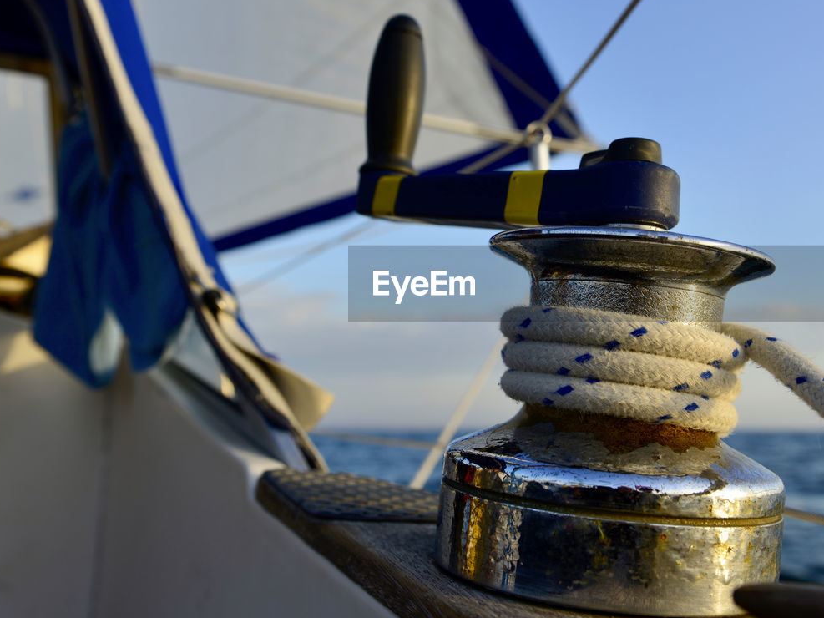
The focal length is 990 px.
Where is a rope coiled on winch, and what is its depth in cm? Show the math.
Pixel: (623, 367)
Opposite edges: (505, 346), (738, 387)
Span in pixels = sqrt((738 - 505)^2 + (387 - 346)^2) = 237 px
Actual span ≈ 9.1 cm
Depth = focal length * actual span / span in pixels = 990 * 9.1 / 237 = 38.0 cm
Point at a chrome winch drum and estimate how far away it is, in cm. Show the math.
Pixel: (615, 468)
Opposite edges: (599, 609), (634, 230)
Span in pixels = sqrt((634 - 599)^2 + (609 - 230)^2) = 381 px
Actual span ≈ 14.3 cm
Depth = focal length * actual span / span in pixels = 990 * 14.3 / 381 = 37.2 cm
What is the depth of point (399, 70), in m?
0.499
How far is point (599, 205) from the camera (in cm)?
39.6
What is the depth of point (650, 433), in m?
0.385
